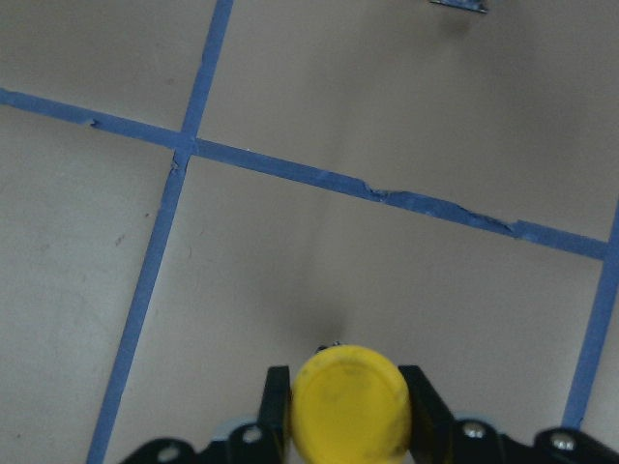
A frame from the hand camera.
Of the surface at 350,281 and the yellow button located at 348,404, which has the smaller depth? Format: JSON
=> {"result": "yellow button located at 348,404"}
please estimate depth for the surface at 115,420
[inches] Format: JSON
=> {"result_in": 10.1}
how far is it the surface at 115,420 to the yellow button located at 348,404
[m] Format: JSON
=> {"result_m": 0.175}
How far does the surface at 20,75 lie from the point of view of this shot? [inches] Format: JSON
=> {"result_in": 10.6}
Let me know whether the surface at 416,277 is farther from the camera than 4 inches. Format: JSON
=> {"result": true}
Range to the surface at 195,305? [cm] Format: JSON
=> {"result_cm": 25.4}
